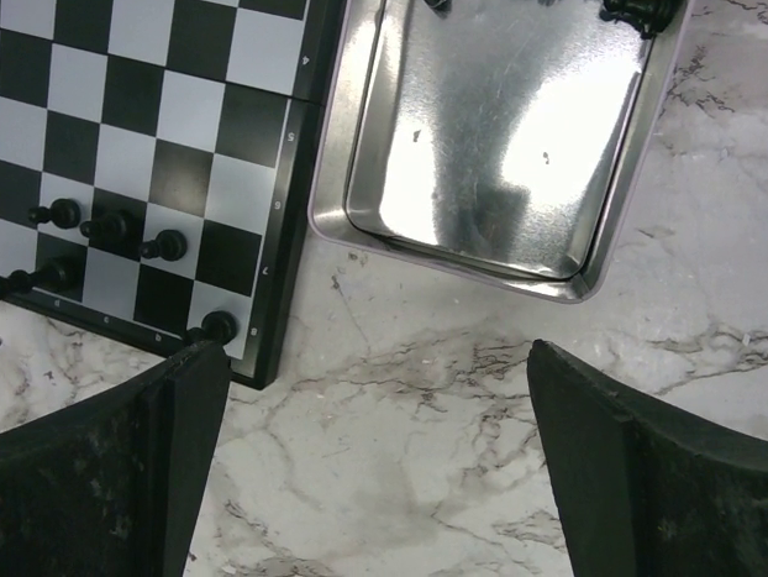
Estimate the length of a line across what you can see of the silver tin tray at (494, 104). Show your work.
Real size ≈ 13.5 cm
Edges: (338, 70), (644, 146)
Size in pixels = √((644 - 338)² + (146 - 70)²) = 315 px
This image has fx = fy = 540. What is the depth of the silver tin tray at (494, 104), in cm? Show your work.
Depth = focal length · real size / size in pixels = 540 · 13.5 / 315 = 23.1 cm
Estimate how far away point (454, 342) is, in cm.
25.9
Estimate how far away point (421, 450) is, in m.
0.274
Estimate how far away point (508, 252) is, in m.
0.243
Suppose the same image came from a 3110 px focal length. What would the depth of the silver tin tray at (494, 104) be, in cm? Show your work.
Depth = focal length · real size / size in pixels = 3110 · 13.5 / 315 = 133.3 cm
